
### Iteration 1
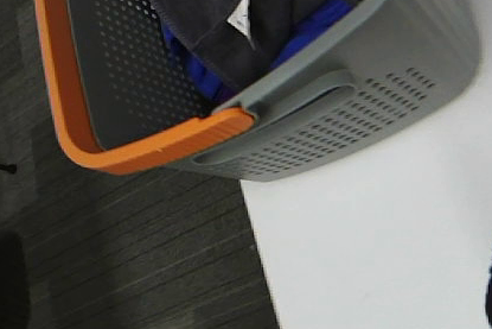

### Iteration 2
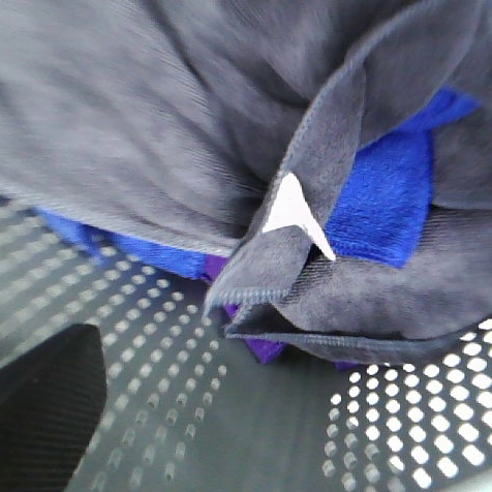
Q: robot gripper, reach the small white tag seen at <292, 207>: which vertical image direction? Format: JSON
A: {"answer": "up"}
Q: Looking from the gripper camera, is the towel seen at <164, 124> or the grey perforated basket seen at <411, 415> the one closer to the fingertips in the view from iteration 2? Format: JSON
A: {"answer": "grey perforated basket"}
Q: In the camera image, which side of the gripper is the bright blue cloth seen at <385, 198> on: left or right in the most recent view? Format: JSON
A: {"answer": "right"}
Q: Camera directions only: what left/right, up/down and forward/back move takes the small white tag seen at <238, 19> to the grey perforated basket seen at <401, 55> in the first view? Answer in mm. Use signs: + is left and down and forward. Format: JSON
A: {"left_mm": -97, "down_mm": 37, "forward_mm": -97}
